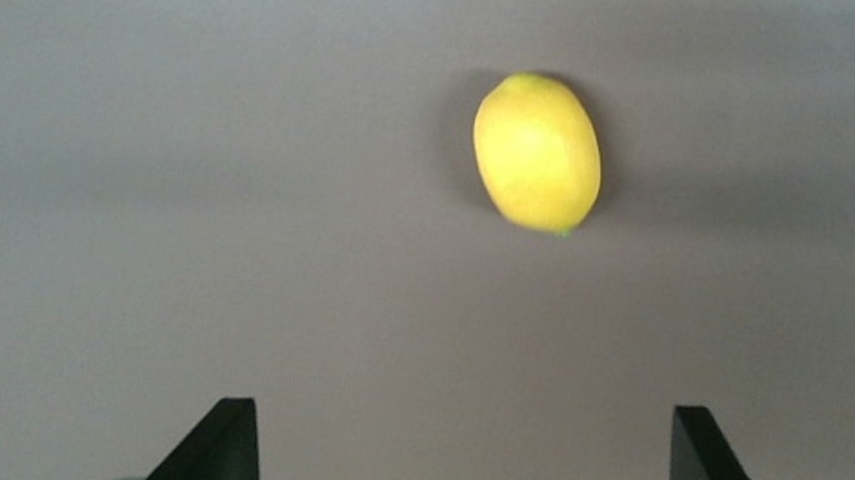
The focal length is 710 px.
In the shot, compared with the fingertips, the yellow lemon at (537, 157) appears higher.
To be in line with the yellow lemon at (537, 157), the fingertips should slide 2 cm to the right.
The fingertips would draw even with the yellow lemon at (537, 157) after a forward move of 18 cm.
